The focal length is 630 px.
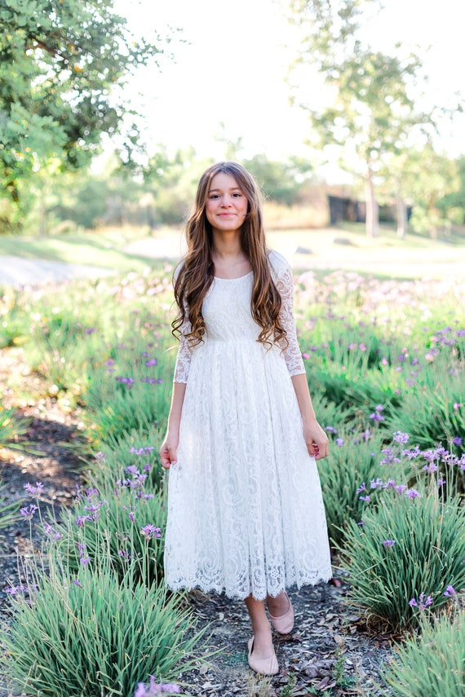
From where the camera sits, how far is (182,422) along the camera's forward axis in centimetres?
260

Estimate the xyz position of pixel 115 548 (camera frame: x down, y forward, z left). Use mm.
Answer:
(946, 2986, 554)

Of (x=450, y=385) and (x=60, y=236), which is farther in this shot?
(x=60, y=236)

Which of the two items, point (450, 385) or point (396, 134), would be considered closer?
point (450, 385)

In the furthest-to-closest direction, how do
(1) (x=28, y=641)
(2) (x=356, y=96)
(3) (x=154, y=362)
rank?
(2) (x=356, y=96)
(3) (x=154, y=362)
(1) (x=28, y=641)

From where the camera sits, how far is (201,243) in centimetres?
263

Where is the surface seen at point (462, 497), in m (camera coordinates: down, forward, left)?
(0.86, 3.62, -1.32)

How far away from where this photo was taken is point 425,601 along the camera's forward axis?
8.35ft

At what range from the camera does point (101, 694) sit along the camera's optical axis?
6.63 feet

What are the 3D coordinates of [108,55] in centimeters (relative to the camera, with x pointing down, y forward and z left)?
(-186, 400, 79)

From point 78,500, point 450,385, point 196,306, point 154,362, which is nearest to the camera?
point 196,306

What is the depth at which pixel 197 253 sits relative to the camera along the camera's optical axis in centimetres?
262

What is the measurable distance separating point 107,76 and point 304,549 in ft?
10.7

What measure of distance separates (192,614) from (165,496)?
1.89 feet

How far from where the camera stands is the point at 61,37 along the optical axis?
3.88 m

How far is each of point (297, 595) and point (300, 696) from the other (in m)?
0.86

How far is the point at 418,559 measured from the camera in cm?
265

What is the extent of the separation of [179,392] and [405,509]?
1.12 metres

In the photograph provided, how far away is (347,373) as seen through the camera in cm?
484

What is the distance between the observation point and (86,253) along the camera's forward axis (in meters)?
21.5

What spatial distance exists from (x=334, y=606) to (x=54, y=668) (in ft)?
4.79

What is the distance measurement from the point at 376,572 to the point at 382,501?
0.30 m
